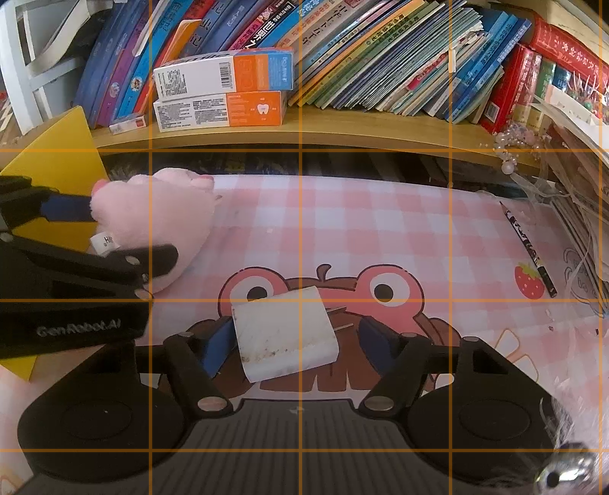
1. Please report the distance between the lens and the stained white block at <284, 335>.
around 141 millimetres
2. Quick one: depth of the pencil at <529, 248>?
around 208 millimetres
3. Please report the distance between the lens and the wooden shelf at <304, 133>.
around 268 millimetres
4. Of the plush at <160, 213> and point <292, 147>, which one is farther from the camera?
point <292, 147>
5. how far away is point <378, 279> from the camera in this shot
around 196 millimetres
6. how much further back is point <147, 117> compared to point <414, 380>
around 236 millimetres
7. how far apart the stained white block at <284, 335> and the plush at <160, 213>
around 103 millimetres
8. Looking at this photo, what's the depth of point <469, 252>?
around 211 millimetres
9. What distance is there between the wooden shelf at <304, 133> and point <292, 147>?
around 177 millimetres
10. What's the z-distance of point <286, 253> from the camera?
around 213 millimetres
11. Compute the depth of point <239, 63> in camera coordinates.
around 224 millimetres
